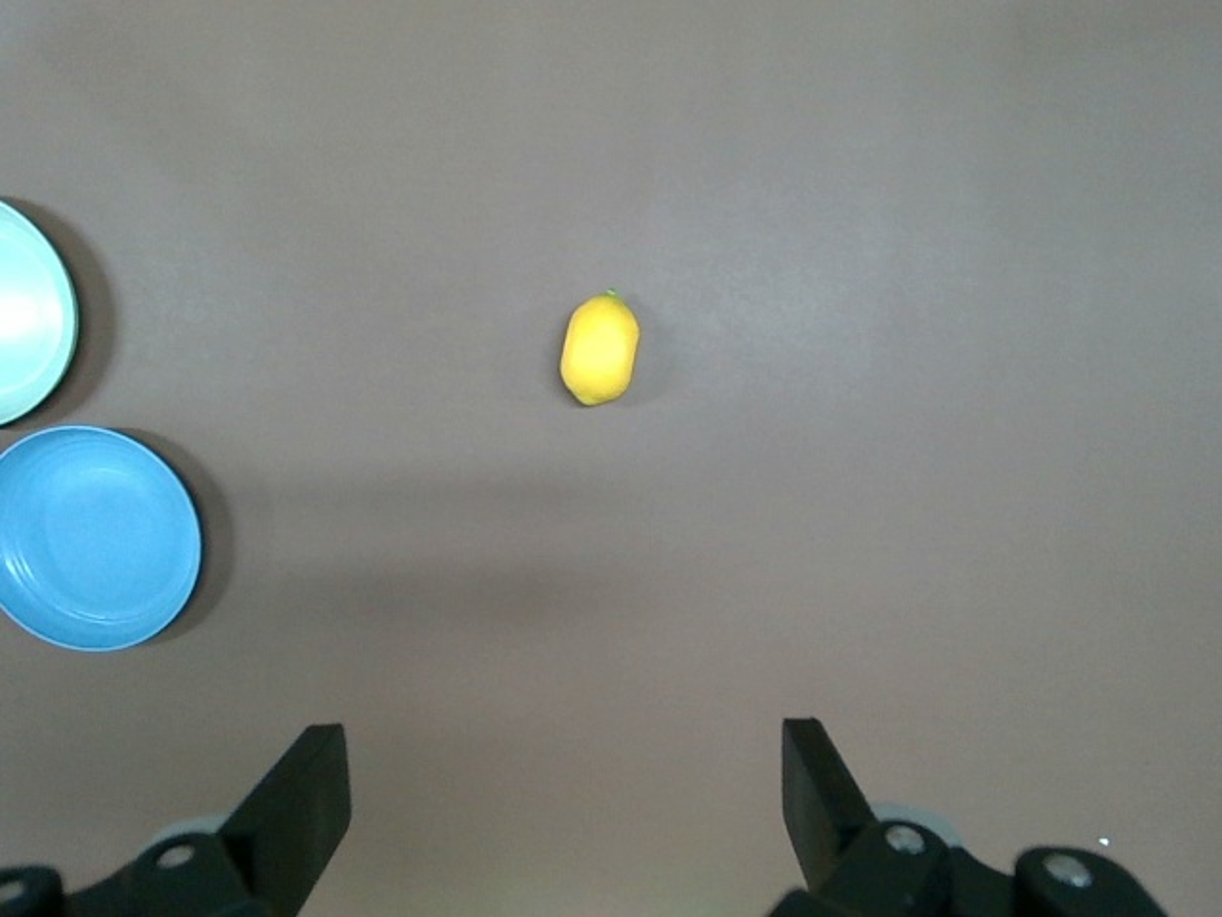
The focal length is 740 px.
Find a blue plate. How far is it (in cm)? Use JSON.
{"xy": [100, 524], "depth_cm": 64.8}
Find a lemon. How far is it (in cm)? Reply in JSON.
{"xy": [604, 333], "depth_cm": 56.5}
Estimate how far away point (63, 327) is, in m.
0.617
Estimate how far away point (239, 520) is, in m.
0.653
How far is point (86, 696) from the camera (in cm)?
68.0
